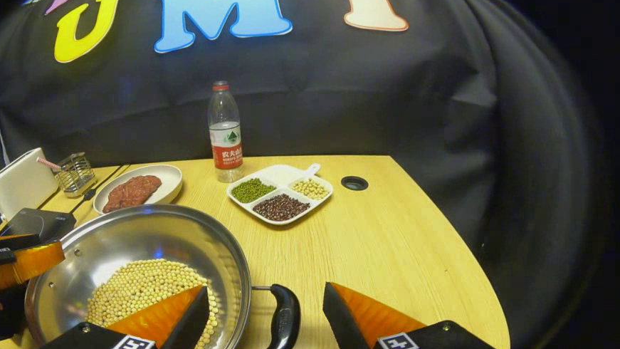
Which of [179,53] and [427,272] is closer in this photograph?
[427,272]

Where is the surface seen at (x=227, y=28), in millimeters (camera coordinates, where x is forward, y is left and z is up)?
(415, 167, 405)

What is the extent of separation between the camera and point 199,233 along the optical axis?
8.86 inches

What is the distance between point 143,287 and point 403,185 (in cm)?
48.7

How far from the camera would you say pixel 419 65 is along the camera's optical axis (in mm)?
475

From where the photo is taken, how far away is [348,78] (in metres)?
0.500

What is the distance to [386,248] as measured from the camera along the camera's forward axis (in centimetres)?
29.0

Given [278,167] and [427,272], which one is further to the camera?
[278,167]

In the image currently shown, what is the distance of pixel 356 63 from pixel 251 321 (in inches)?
22.95

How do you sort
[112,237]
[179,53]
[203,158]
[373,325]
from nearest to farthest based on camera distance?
1. [373,325]
2. [112,237]
3. [179,53]
4. [203,158]

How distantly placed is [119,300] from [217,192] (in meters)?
0.292

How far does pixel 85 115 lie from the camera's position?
433 millimetres

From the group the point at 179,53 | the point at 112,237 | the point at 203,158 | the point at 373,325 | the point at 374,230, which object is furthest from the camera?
the point at 203,158

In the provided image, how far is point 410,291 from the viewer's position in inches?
8.67

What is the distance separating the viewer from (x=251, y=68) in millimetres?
474

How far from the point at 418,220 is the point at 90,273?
0.495 meters

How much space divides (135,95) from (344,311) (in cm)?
67.9

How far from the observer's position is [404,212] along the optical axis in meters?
0.368

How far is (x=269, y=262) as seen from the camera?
0.264 m

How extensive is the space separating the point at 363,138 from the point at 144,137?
59.3cm

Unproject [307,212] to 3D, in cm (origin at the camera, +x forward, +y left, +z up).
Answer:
(36.1, 0.4, -6.9)

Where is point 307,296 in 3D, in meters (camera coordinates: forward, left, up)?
(0.217, -0.004, -0.149)

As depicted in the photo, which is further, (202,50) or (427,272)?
(202,50)
